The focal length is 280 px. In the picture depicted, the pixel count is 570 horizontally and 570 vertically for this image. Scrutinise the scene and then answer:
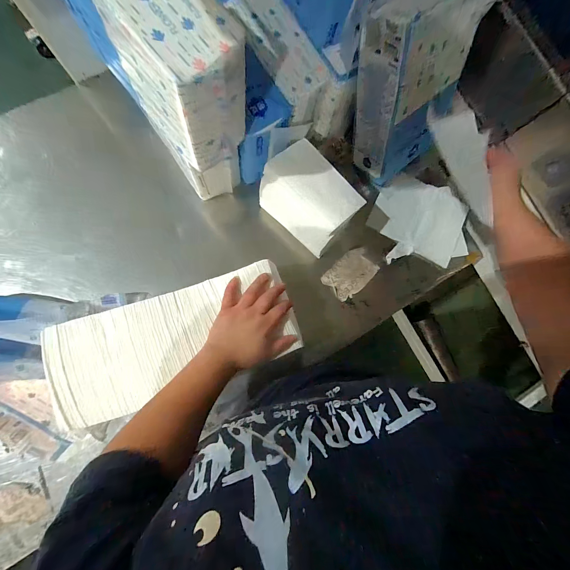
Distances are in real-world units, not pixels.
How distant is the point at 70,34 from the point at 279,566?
0.763 m

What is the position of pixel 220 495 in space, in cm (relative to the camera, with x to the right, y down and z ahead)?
(-3.8, 12.5, 16.4)

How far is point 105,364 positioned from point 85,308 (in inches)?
5.31

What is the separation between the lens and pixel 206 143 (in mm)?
343

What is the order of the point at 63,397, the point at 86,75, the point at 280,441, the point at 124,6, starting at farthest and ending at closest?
the point at 86,75 → the point at 63,397 → the point at 124,6 → the point at 280,441

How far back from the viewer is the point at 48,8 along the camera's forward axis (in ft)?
1.438

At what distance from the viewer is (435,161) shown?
0.561 metres

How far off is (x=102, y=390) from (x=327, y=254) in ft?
1.432

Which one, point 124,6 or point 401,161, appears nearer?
point 124,6

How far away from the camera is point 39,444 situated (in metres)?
0.417

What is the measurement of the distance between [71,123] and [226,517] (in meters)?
0.755

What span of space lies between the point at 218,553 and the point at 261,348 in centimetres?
26.4

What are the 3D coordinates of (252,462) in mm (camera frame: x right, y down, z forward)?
(-21, 115, 178)

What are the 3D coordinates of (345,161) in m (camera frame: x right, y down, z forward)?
(0.131, -0.267, 0.594)

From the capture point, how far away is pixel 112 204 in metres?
0.697

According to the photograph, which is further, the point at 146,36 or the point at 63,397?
the point at 63,397

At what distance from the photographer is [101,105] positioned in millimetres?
610

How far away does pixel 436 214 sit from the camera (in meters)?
0.575

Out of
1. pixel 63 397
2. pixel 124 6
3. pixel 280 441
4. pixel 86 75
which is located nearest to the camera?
pixel 280 441

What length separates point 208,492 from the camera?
0.168m

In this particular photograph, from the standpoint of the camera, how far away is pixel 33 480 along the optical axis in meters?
0.442

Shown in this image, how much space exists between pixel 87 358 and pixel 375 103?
591 mm

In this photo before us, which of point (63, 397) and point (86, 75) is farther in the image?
point (86, 75)
